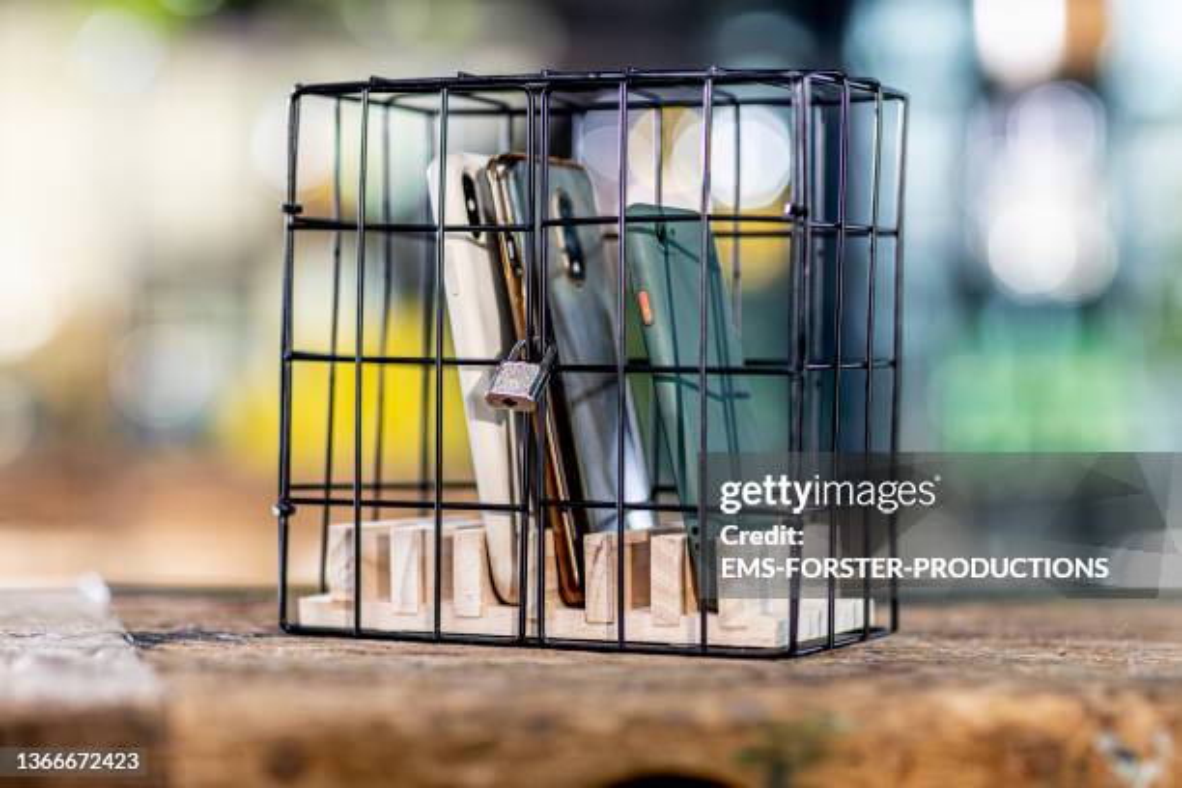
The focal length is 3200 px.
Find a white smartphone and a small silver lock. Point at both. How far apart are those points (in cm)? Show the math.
White smartphone: pixel (481, 342), depth ≈ 107.0 cm
Small silver lock: pixel (520, 381), depth ≈ 104.0 cm
Difference in the image plane ≈ 1.9 cm
Depth difference = 107.0 − 104.0 = 3.0 cm
Straight-line distance = √(difference in the image plane² + depth difference²) = √(1.9² + 3.0²) = 3.6 cm
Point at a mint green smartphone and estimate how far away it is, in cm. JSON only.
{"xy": [680, 348], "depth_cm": 107.3}
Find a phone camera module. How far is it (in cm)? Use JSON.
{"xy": [570, 238], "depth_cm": 109.3}
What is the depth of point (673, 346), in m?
1.066
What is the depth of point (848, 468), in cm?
109.0
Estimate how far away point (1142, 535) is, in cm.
120.3
